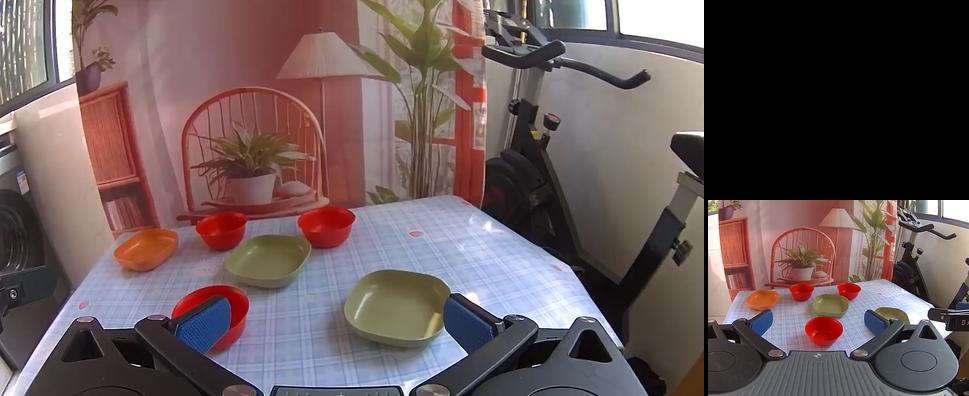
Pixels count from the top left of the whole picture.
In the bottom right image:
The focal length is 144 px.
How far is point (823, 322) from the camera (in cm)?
45.7
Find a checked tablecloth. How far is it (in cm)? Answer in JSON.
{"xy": [888, 298], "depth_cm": 66.1}
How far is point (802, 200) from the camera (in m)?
0.748
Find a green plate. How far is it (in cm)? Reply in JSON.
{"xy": [831, 304], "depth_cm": 60.3}
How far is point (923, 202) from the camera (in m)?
1.098
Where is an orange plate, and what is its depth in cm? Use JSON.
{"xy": [762, 299], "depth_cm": 63.6}
